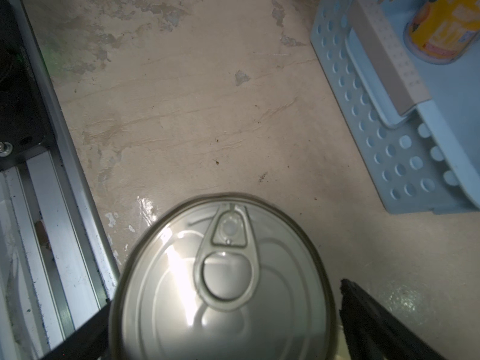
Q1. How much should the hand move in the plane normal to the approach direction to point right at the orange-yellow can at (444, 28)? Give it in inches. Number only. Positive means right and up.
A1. (7.5, 4.8)

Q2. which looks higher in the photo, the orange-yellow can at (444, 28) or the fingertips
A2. The orange-yellow can at (444, 28)

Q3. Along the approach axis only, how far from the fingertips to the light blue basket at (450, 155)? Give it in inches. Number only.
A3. 1.5

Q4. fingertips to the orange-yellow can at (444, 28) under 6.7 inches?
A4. No

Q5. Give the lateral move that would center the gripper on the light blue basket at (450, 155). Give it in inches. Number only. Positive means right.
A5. 4.3

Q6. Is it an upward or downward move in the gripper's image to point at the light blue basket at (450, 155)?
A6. up

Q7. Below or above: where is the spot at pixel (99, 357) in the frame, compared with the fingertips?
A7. Below

